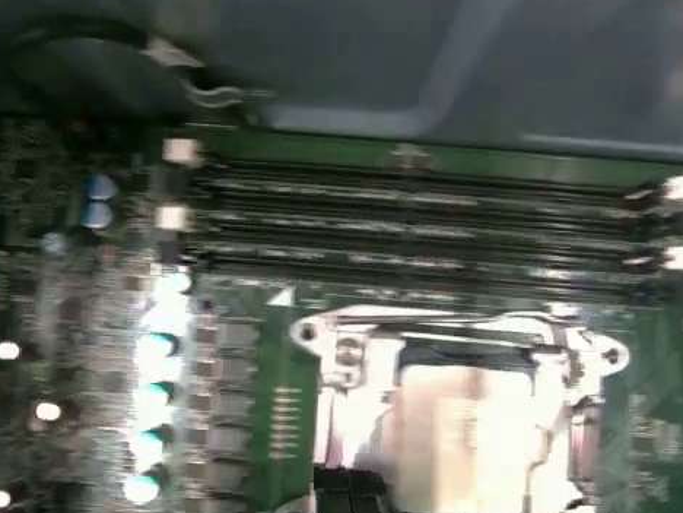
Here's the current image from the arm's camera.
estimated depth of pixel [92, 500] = 0.171 meters
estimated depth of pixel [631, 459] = 0.180 meters
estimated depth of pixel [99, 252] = 0.182 meters
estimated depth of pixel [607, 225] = 0.187 meters
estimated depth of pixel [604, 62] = 0.137 meters
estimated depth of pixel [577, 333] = 0.182 meters
